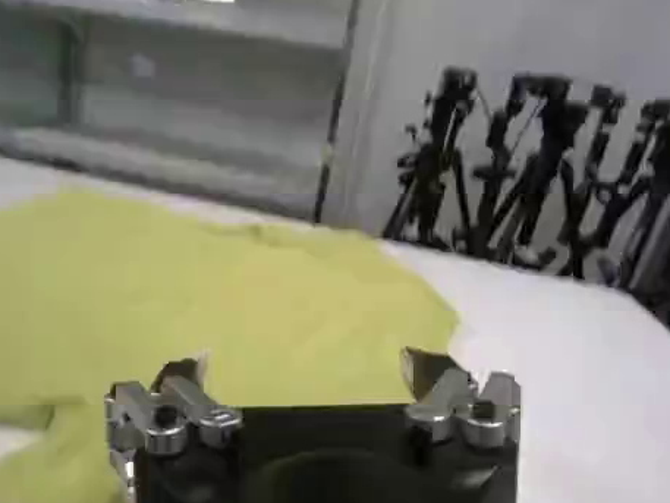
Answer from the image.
[INFO] distance from camera to the T-shirt at <145, 305> (mm): 390
[INFO] viewer distance to the surface at <343, 288> (mm): 494
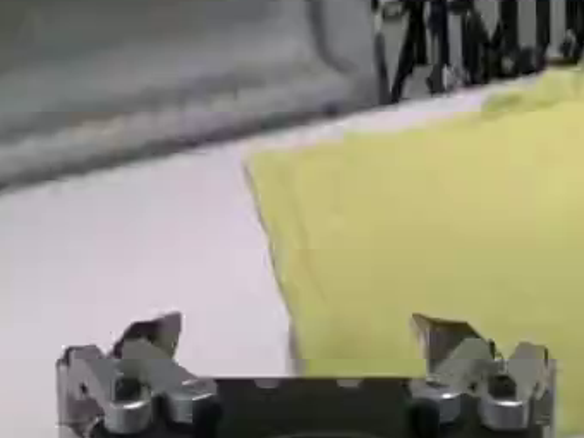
[INFO] distance from camera to the T-shirt at <569, 243> (mm): 362
[INFO] viewer distance to the surface at <143, 277> (mm): 413
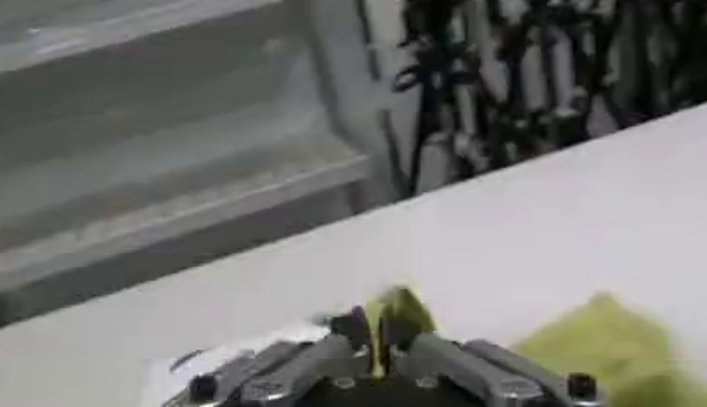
[INFO] distance from camera to the shirt at <648, 378> (mm): 303
[INFO] viewer distance to the surface at <309, 160> (mm): 1207
